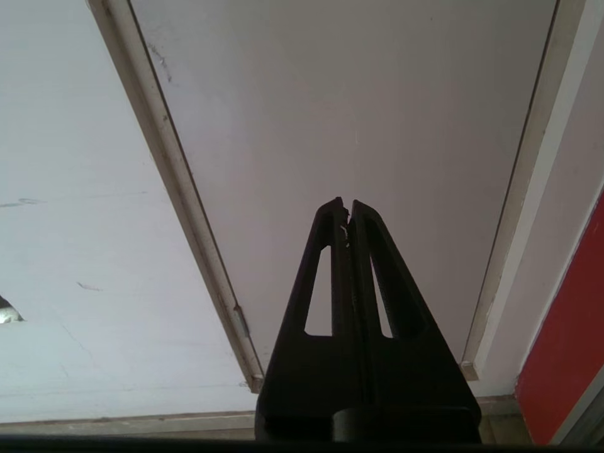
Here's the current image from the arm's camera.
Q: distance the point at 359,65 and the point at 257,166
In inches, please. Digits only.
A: 8.3
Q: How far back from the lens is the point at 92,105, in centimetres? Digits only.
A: 53.6
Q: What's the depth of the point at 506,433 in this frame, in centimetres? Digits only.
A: 103.5
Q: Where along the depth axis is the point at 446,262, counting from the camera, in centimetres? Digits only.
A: 76.5
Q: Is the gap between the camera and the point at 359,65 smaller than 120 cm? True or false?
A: true
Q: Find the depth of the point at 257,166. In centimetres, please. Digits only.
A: 63.2
